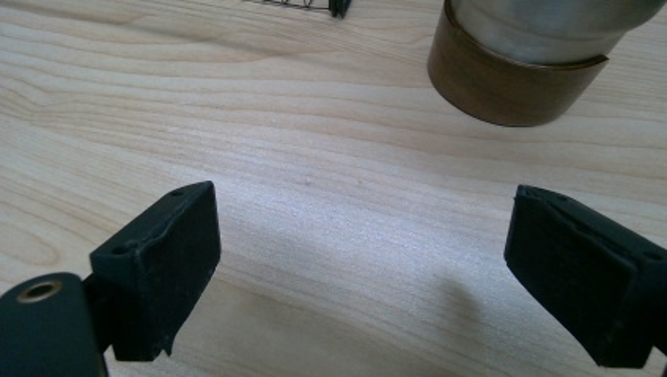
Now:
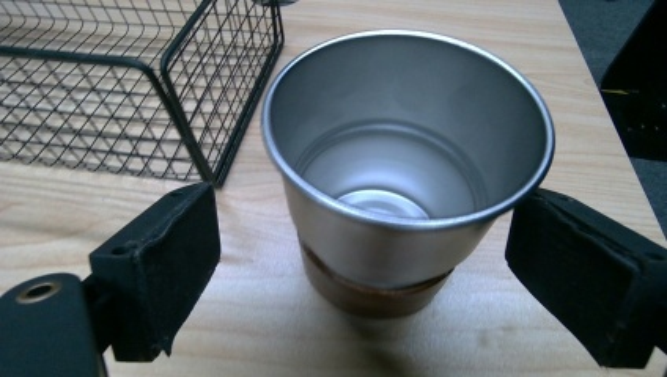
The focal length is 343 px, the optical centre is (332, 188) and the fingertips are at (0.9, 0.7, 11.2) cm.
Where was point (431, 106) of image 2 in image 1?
out of view
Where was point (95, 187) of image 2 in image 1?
[219, 7]
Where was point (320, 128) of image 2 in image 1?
out of view
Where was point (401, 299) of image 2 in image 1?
[543, 76]
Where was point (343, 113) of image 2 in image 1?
out of view
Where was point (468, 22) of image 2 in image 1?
out of view
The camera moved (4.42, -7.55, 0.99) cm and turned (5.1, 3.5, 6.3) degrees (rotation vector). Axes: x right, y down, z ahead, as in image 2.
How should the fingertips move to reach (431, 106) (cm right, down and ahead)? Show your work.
Match in image 1: out of view, so can't triangulate
Estimated depth ≈ 13.0 cm
Right of the camera = (x - centre x) × depth / focal length = (431 - 332) × 13.0 / 343 = 3.8 cm
Down from the camera = (y - centre y) × depth / focal length = (106 - 188) × 13.0 / 343 = -3.1 cm
Offset = (right, down, depth) - fingertips = (3.8, -3.1, 13.0) - (0.9, 0.7, 11.2) = (2.9, -3.8, 1.8) cm
Would closing now pinch that exact spot? no
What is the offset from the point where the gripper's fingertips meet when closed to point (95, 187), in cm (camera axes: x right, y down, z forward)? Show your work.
Match in image 1: (219, 7)
Lens distortion: small
With the camera's turn undone = (219, 7) rotated by (-5.1, -3.5, -6.3) degrees = (183, 55)
Parallax in y = 55 - 187 = -132 px
Pixels from centre = 55 - 188 = -133 px
Depth = (focal length × move down - pixels from centre × move ahead) / parallax = (343 × (-7.55) - (-133) × 0.99) / (-132) = (-2589.65 - (-131.67)) / (-132) = -2457.98 / (-132) = 18.6 cm
Right of the camera ≈ -13.0 cm
Down from the camera ≈ 0.0 cm
Offset = (right, down, depth) - fingertips = (-13.0, 0.0, 18.6) - (0.9, 0.7, 11.2) = (-13.9, -0.7, 7.4) cm
Would closing now pinch that exact spot? no
